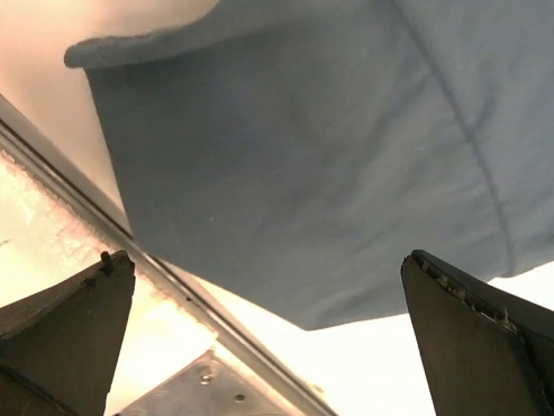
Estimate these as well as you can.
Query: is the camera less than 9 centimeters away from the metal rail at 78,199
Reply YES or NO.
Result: NO.
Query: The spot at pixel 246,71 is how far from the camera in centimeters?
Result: 19 centimeters.
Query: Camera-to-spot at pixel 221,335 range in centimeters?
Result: 26 centimeters.
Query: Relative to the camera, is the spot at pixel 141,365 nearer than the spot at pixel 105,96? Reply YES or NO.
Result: NO.
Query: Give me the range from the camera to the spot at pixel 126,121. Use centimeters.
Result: 20 centimeters.
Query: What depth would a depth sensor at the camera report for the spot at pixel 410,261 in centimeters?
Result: 14 centimeters.
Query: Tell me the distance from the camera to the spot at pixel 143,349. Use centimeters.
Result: 25 centimeters.
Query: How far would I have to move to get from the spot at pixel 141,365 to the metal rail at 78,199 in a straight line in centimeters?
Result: 11 centimeters.
